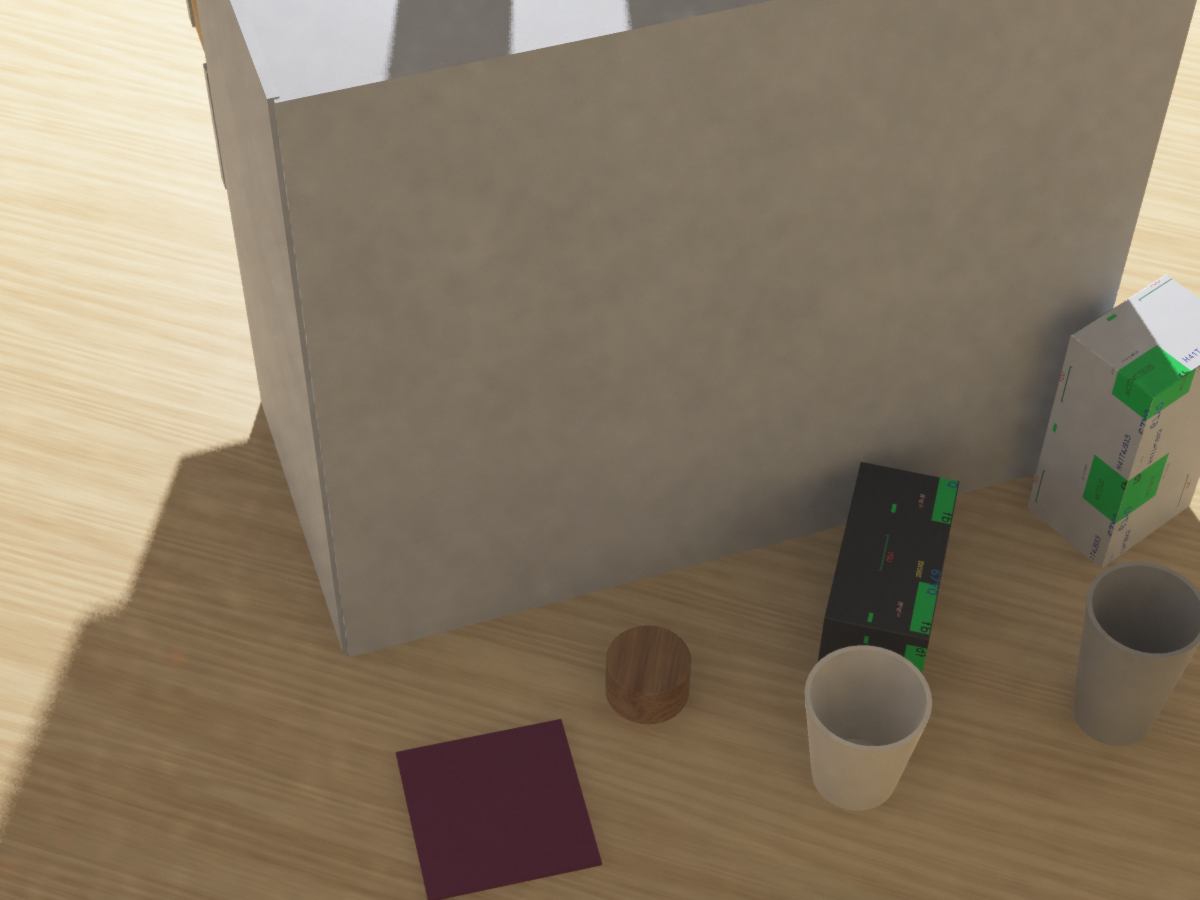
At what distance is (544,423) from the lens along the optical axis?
3.970 ft

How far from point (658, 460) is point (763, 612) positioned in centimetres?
13.5

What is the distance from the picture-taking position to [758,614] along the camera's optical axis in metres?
1.335

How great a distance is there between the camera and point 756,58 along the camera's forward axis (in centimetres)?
106.1

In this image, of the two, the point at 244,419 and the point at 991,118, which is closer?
the point at 991,118

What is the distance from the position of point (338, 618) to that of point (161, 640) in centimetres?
12.0

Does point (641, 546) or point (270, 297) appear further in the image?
point (641, 546)

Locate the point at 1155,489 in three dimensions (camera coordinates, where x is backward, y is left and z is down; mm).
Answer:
(-1336, -351, 25)

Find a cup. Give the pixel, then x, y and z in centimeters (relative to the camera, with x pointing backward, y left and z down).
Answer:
(865, 714), at (-125.4, -15.7, 15.7)

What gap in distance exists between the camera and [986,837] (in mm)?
1230

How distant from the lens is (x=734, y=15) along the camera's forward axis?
3.397 ft

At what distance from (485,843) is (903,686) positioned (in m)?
0.258

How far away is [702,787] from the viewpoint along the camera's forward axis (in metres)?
1.251

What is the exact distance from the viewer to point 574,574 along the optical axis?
4.347 feet

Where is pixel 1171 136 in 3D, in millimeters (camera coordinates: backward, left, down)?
(-1646, -444, -244)

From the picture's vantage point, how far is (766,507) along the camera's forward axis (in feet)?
4.400

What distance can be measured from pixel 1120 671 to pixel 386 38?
55.0 cm

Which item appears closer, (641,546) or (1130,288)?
(641,546)
